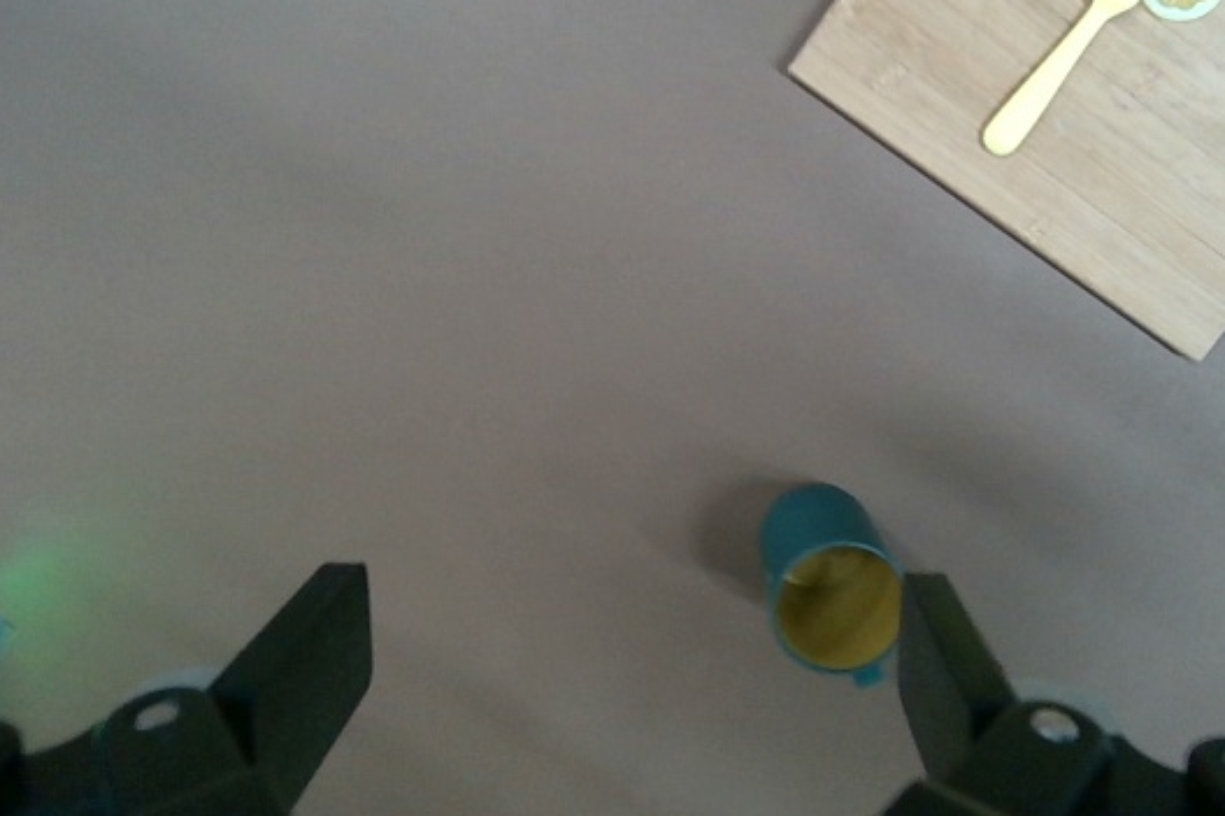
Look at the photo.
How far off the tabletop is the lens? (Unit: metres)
0.574m

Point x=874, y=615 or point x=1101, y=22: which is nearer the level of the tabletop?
Point x=1101, y=22

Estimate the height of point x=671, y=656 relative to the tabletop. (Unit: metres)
0.000m

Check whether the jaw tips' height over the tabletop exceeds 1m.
No

